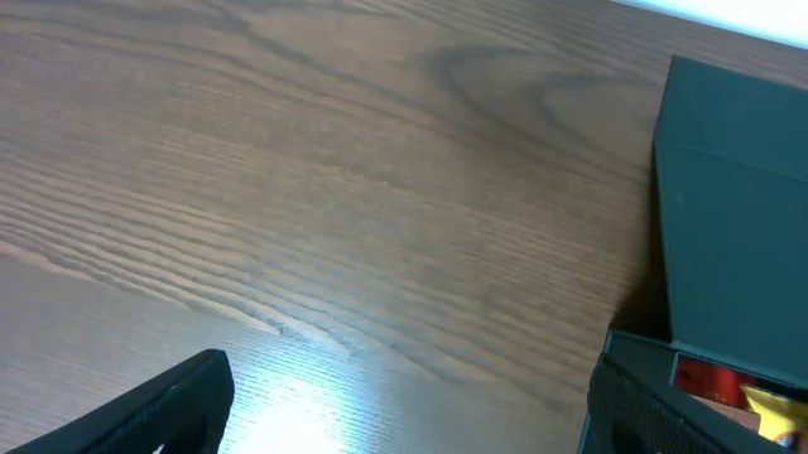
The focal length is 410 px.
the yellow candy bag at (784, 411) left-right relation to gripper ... right
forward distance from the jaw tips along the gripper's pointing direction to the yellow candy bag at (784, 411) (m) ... 0.132
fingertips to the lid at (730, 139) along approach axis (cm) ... 27.3
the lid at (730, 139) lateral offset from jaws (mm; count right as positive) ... +275
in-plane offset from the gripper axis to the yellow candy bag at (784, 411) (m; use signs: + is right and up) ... (+0.268, -0.172)
